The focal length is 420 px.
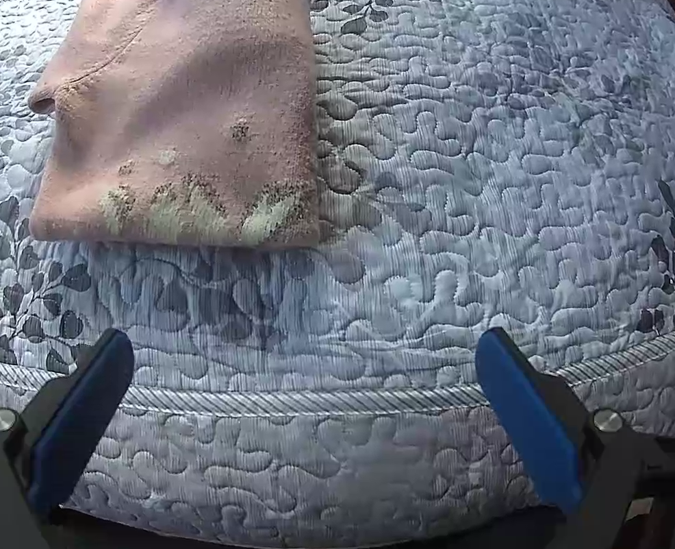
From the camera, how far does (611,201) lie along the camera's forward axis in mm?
303

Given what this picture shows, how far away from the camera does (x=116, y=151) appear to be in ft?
0.88

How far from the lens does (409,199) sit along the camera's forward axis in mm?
303

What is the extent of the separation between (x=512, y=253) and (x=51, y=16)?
1.903 feet

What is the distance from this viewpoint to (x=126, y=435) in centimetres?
25.5

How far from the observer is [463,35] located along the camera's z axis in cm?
35.5

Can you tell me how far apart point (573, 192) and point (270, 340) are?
0.27 metres

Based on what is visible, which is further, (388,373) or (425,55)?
(425,55)

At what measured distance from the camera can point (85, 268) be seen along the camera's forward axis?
27.9 centimetres

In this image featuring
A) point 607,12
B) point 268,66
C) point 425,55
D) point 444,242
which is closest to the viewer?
point 268,66

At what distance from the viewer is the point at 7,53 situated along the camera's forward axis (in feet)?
1.10

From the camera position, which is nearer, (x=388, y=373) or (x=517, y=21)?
(x=388, y=373)

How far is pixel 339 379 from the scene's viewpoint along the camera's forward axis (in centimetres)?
27.4

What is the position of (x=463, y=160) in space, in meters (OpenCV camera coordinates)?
(0.103, -0.089, 0.318)

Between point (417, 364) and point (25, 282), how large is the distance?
1.010 ft

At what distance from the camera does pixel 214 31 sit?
9.89 inches

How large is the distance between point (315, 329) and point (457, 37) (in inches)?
12.06

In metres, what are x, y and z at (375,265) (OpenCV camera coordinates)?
(0.026, -0.006, 0.291)

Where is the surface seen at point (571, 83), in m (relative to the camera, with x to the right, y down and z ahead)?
(0.244, -0.184, 0.348)

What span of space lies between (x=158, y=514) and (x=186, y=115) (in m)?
0.29

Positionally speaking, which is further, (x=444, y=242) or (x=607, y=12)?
(x=607, y=12)

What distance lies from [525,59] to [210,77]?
1.001 ft

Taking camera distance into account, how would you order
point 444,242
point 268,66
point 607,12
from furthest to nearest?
point 607,12, point 444,242, point 268,66
